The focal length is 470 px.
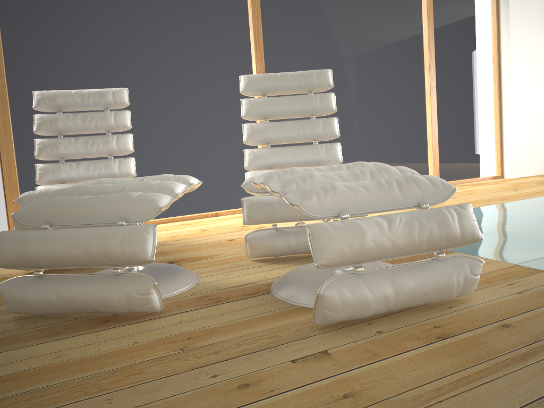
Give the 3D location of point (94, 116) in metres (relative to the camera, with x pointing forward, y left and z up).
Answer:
(2.91, 1.10, 0.46)

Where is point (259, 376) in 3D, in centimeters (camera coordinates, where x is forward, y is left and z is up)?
(108, 3, -43)

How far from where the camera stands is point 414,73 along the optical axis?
460cm

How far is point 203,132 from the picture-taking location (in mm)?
3699

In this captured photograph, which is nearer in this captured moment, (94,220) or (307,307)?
(307,307)

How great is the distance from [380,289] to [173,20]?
292cm

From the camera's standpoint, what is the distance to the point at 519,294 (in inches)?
58.6

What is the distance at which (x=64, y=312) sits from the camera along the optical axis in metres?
1.55

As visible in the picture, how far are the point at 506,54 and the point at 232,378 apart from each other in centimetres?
506

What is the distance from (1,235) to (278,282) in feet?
3.16

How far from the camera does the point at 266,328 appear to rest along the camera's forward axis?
1357 mm

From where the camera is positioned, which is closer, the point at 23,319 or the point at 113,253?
the point at 113,253

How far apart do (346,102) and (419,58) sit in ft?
3.22

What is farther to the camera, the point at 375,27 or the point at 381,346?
the point at 375,27

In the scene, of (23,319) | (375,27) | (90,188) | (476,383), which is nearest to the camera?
(476,383)

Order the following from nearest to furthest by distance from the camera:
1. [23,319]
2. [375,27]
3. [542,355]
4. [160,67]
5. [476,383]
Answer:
[476,383]
[542,355]
[23,319]
[160,67]
[375,27]

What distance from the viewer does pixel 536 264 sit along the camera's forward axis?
5.92 ft

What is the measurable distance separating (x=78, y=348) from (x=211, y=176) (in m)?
2.50

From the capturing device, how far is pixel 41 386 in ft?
3.62

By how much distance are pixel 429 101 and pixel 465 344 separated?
3.91 meters

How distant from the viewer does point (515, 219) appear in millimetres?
2735

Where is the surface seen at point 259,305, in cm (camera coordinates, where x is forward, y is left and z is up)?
(156, 4, -38)

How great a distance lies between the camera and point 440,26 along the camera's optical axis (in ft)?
15.5
